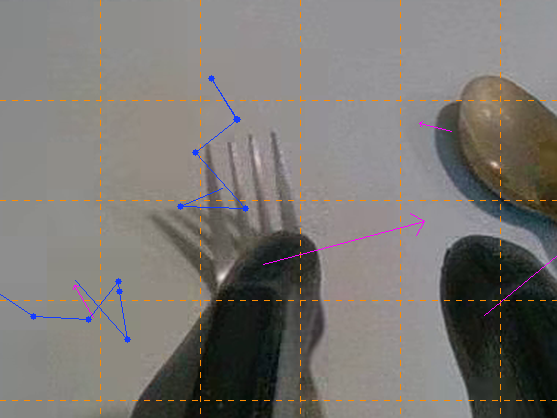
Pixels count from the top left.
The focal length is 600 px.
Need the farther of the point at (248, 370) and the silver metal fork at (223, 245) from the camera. The silver metal fork at (223, 245).
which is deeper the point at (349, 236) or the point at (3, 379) The point at (349, 236).
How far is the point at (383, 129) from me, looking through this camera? 208 millimeters.
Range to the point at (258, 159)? 197 millimeters.
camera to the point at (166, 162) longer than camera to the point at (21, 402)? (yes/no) Yes.
